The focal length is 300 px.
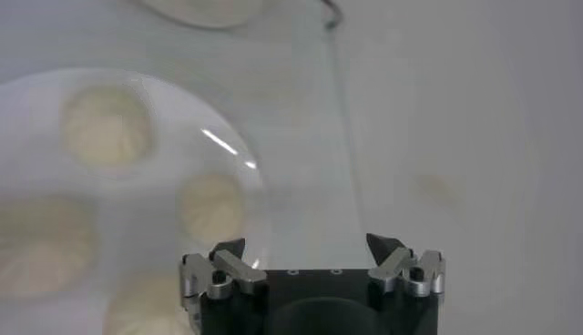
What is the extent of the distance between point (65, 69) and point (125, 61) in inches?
2.44

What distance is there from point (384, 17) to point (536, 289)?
1.466 ft

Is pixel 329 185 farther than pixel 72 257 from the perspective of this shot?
Yes

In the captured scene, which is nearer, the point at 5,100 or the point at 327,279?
the point at 327,279

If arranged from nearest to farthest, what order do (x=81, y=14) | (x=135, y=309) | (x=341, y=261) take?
1. (x=135, y=309)
2. (x=81, y=14)
3. (x=341, y=261)

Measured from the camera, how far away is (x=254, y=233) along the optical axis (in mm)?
399

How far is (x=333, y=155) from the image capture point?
21.34 inches

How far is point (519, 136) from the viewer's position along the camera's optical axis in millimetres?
358

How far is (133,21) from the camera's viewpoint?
366 mm

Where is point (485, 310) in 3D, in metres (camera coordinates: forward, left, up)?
(0.389, -0.251, -0.180)

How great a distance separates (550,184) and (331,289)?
33.3 centimetres

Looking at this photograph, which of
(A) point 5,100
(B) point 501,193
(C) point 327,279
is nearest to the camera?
(C) point 327,279

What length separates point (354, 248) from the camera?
51.9 centimetres

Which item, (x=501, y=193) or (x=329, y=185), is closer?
(x=501, y=193)

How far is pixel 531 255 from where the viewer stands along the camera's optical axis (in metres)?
0.350

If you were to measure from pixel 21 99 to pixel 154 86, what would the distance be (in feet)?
0.386

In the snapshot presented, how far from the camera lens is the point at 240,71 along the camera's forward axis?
0.454m

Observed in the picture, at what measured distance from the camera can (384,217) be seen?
1.643 feet

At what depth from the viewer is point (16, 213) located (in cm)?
25.5

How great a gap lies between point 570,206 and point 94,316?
0.499 m

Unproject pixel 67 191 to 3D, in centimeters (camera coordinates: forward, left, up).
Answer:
(28.1, 21.4, -1.7)

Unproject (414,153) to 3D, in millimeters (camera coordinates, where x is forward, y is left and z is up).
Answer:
(463, -187, 31)

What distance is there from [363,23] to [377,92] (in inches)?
5.23
